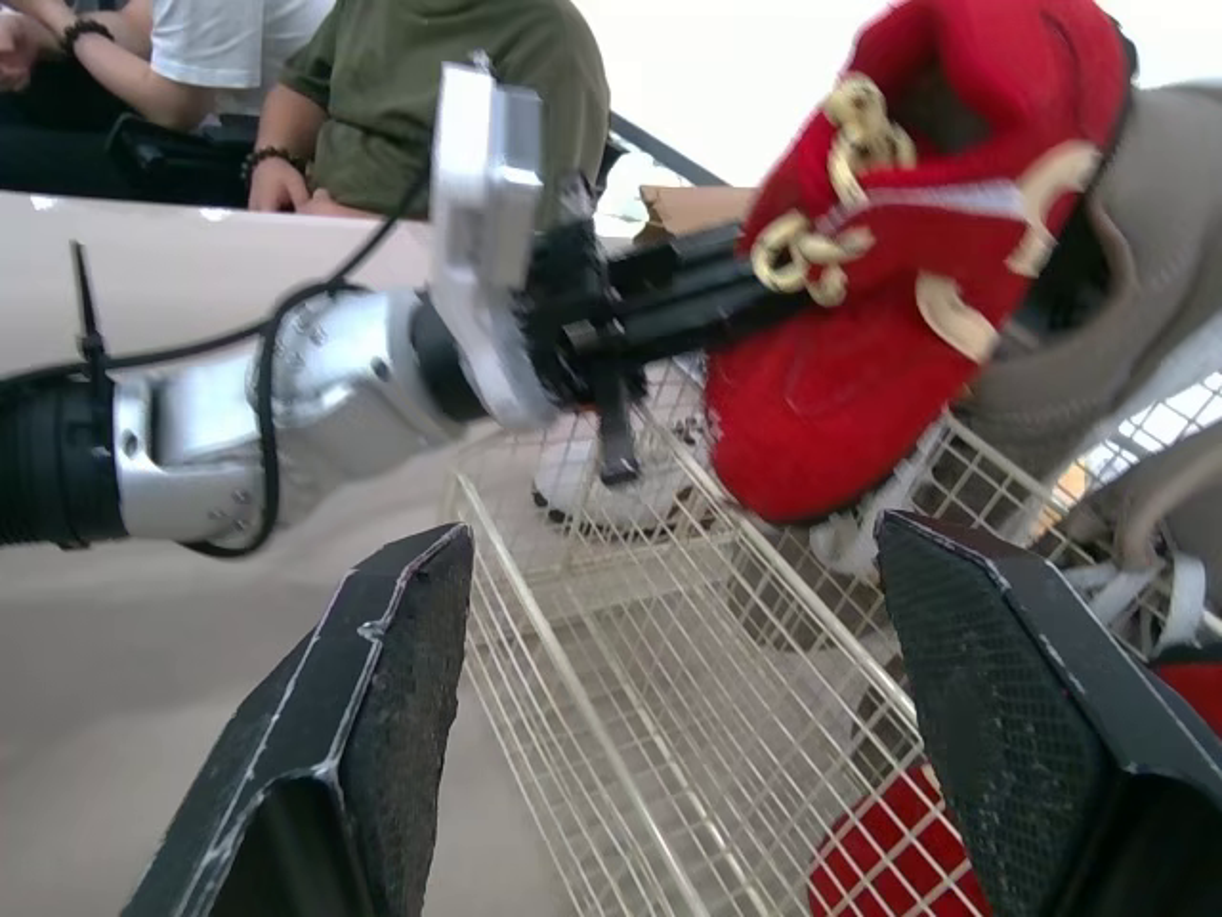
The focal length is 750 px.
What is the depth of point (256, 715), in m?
0.064
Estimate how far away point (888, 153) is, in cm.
17.2
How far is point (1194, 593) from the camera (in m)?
0.188
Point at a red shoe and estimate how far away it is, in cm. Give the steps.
Pixel: (919, 230)
Endpoints: (776, 167), (1013, 311)
Span in pixels = √((1013 − 776)² + (311 − 167)²) = 277 px
Actual span ≈ 6.8 cm
Depth = focal length × actual span / span in pixels = 750 × 6.8 / 277 = 18.4 cm
